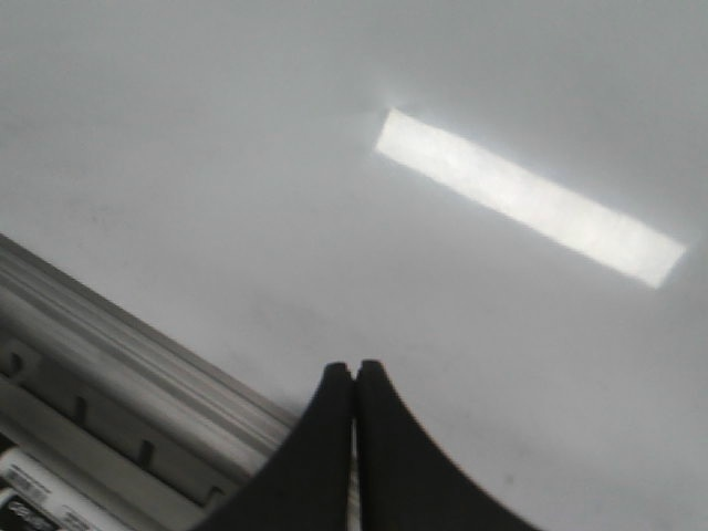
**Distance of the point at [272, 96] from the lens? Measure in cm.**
17.5 cm.

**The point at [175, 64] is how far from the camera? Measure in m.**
0.177 m.

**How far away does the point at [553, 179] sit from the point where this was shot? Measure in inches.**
6.8 in.

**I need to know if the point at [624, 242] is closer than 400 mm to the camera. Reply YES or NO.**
YES.

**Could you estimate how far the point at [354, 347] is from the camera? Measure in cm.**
16.1 cm.

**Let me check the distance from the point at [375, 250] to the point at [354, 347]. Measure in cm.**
3.0 cm.

